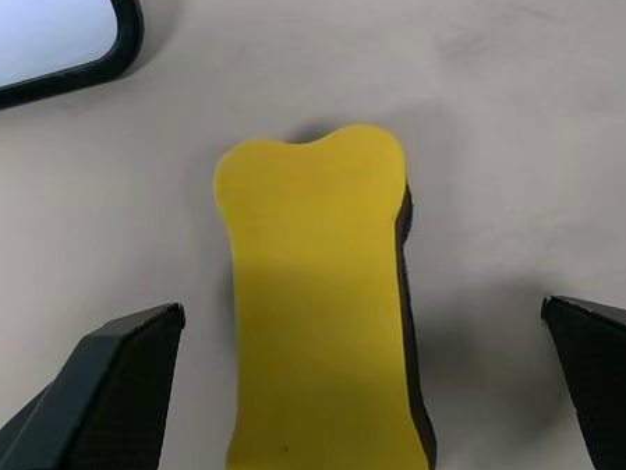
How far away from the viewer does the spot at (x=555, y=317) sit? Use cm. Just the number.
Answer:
9.4
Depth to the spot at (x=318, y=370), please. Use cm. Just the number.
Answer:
9.8
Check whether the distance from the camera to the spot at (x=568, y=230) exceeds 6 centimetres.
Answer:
Yep.
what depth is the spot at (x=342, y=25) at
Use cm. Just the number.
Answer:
12.9
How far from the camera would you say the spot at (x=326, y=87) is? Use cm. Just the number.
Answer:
12.8
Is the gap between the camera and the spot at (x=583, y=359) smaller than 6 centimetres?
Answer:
Nope.
